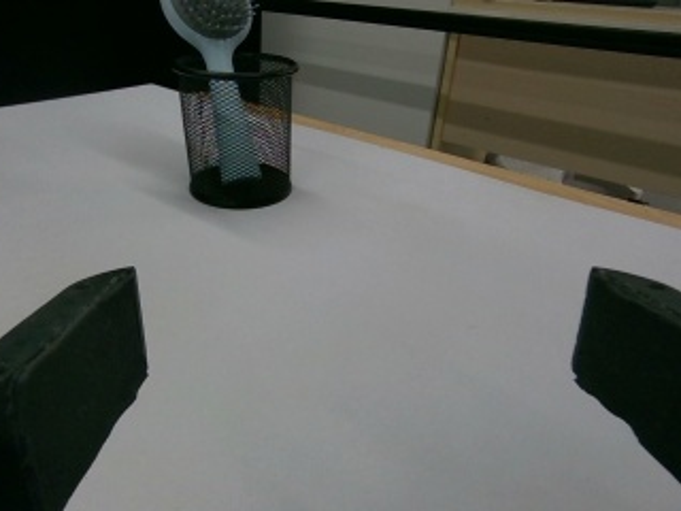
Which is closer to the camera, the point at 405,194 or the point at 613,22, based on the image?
the point at 405,194

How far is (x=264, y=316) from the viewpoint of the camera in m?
0.24

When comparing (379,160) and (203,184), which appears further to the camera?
(379,160)

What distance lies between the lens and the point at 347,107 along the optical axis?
65.99 inches

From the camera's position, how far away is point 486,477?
17.3cm

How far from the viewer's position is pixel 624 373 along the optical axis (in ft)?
0.28

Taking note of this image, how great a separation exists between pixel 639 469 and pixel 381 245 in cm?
18.2

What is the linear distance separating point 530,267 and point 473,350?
0.10 meters

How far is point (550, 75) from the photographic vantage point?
51.08 inches

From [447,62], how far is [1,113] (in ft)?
4.06

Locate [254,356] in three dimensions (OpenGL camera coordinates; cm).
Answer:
(-4.1, -4.8, -21.6)

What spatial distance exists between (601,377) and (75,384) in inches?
3.60

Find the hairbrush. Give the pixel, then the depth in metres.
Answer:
[213, 33], 0.333 metres

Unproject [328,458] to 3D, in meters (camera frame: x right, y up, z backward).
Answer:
(-0.005, -0.076, -0.173)

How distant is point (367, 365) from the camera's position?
0.712 feet

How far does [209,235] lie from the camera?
310mm

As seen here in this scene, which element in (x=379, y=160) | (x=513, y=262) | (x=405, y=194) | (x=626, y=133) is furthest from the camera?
(x=626, y=133)

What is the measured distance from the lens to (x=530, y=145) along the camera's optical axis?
55.58 inches
